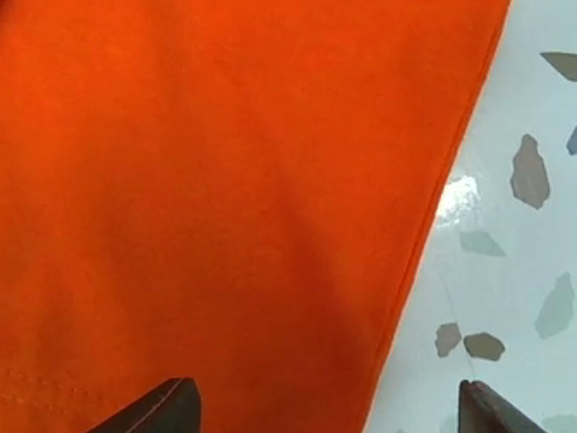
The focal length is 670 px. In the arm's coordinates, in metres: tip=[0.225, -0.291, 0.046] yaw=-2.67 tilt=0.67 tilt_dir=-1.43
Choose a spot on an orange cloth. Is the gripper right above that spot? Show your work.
Orange cloth: at (136, 114)
Spot straight below the gripper: (298, 345)
Offset right in the image ≈ -0.038 m
Offset up in the image ≈ 0.060 m
Image right, in the arm's axes = (cos(yaw), sin(yaw)) = (cos(-2.67), sin(-2.67)) = (-0.891, -0.454)
Image up, in the arm's axes = (-sin(yaw), cos(yaw)) = (0.454, -0.891)
Move = offset right × image right + offset up × image up = -0.038 × (-0.891, -0.454) + 0.060 × (0.454, -0.891) = (0.061, -0.036) m
Target = tip + move = (0.225, -0.291) + (0.061, -0.036) = (0.286, -0.327) m
Distance to move = √(0.061² + (-0.036)²) = 0.071 m
Lined up (within 0.02 m)? 0.071 ≥ 0.02, so no
